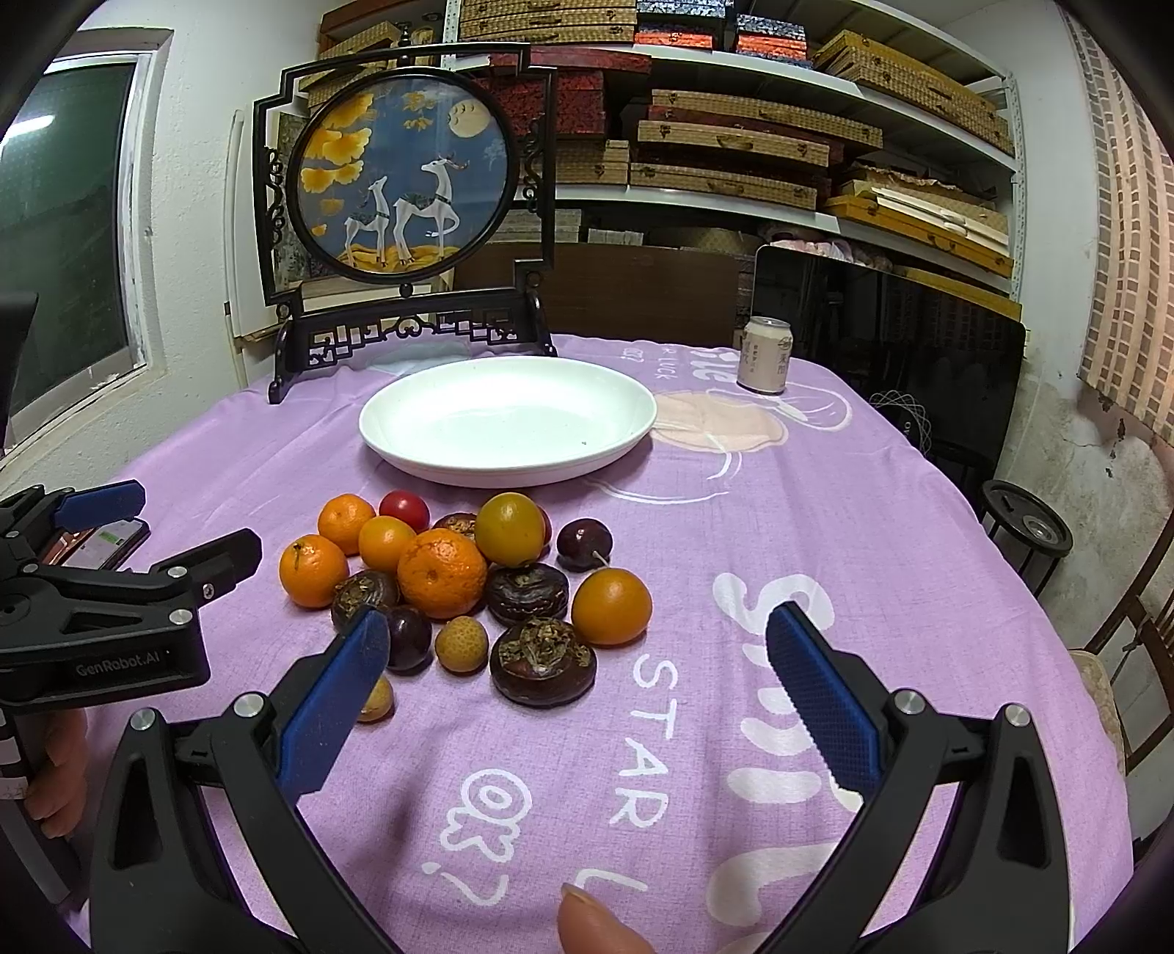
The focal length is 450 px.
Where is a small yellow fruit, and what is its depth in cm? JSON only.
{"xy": [462, 643], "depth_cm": 18.2}
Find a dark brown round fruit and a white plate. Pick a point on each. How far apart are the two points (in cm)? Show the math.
Dark brown round fruit: at (527, 591), depth ≈ 20.9 cm
White plate: at (511, 419), depth ≈ 41.4 cm
Difference in the image plane ≈ 11.5 cm
Depth difference = 41.4 - 20.9 = 20.5 cm
Straight-line distance = sqrt(difference in the image plane^2 + depth difference^2) = sqrt(11.5^2 + 20.5^2) = 23.5 cm
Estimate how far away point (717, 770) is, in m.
0.15
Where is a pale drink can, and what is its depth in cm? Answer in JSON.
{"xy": [768, 339], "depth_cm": 49.6}
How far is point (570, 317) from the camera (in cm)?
124.2
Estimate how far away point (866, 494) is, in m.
0.32
